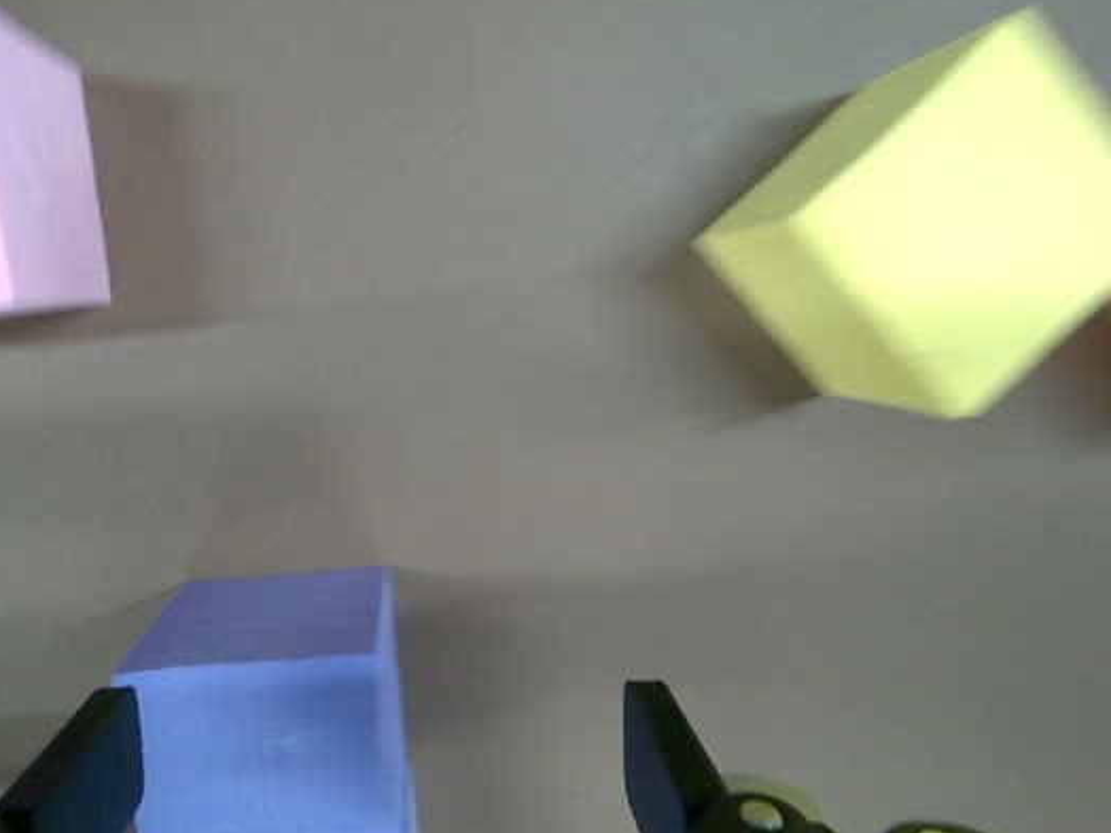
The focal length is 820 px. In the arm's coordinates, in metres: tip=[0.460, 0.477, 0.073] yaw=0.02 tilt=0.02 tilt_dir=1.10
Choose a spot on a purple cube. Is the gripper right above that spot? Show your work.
Purple cube: at (274, 749)
Spot straight below the gripper: (385, 676)
Offset right in the image ~ -0.023 m
Offset up in the image ~ -0.015 m
Image right, in the arm's axes = (cos(yaw), sin(yaw)) = (cos(0.02), sin(0.02)) = (1.000, 0.020)
Image up, in the arm's axes = (-sin(yaw), cos(yaw)) = (-0.020, 1.000)
Move = offset right * image right + offset up * image up = -0.023 * (1.000, 0.020) + (-0.015) * (-0.020, 1.000) = (-0.023, -0.015) m
Goal = tip + move = (0.460, 0.477) + (-0.023, -0.015) = (0.437, 0.462) m
Distance to move = sqrt((-0.023)**2 + (-0.015)**2) = 0.027 m
Lined up (within 0.02 m)? 0.027 >= 0.02, so no
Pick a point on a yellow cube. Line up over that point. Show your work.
Yellow cube: at (921, 219)
Spot straight below the gripper: (385, 676)
Offset right in the image ~ 0.115 m
Offset up in the image ~ 0.095 m
Image right, in the arm's axes = (cos(yaw), sin(yaw)) = (cos(0.02), sin(0.02)) = (1.000, 0.020)
Image up, in the arm's axes = (-sin(yaw), cos(yaw)) = (-0.020, 1.000)
Move = offset right * image right + offset up * image up = 0.115 * (1.000, 0.020) + 0.095 * (-0.020, 1.000) = (0.113, 0.097) m
Goal = tip + move = (0.460, 0.477) + (0.113, 0.097) = (0.573, 0.574) m
Distance to move = sqrt(0.113**2 + 0.097**2) = 0.149 m
Already lined up (within 0.02 m)? 0.149 >= 0.02, so no
